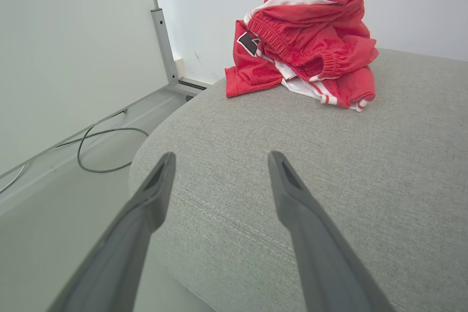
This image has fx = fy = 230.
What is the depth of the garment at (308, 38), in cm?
33.8
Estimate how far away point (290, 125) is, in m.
0.280
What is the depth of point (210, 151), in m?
0.275
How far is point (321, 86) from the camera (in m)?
0.303
